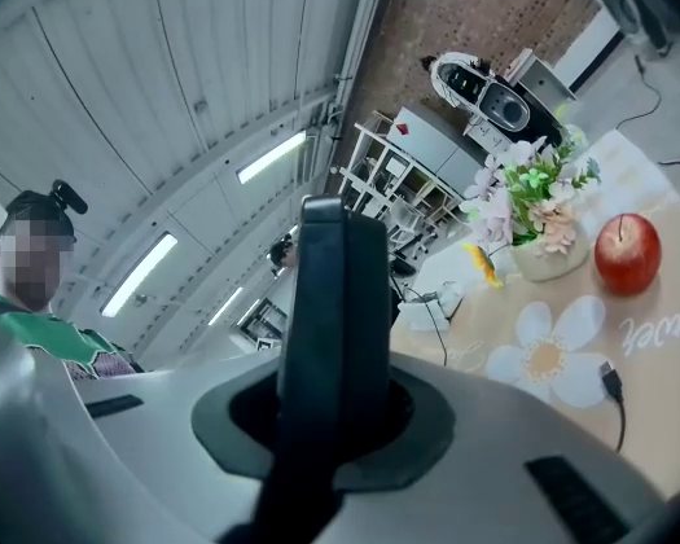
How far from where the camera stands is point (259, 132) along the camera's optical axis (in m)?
1.920

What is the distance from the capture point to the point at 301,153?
314.7 centimetres

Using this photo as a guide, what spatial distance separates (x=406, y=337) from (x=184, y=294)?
12.888ft

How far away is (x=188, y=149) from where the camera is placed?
144.8 cm

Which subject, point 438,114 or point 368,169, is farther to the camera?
point 368,169

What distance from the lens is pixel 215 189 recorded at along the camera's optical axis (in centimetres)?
222.0

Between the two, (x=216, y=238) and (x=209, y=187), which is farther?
(x=216, y=238)

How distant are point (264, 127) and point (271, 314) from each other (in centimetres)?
432.3

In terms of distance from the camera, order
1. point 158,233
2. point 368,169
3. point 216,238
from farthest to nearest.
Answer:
1. point 368,169
2. point 216,238
3. point 158,233

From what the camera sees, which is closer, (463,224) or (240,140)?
(240,140)

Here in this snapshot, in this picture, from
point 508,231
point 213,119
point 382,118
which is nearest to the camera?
point 508,231

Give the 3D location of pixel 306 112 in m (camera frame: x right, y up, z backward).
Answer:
(-0.518, 2.552, -2.512)

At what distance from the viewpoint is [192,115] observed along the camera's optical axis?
1.203 meters

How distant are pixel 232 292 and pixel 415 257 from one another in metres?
4.338

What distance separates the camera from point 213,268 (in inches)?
128.46

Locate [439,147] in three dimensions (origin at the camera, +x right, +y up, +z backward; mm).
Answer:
(1270, 1524, -2018)

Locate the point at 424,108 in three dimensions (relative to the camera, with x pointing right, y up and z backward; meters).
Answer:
(1.163, 2.145, -1.991)

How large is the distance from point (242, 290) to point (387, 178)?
14.213 feet

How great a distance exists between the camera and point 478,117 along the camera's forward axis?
149.5 centimetres

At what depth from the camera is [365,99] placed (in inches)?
96.82

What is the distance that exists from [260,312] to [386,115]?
5160 mm

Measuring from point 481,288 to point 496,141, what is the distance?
94.31 inches

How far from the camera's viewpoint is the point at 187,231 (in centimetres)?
225.3
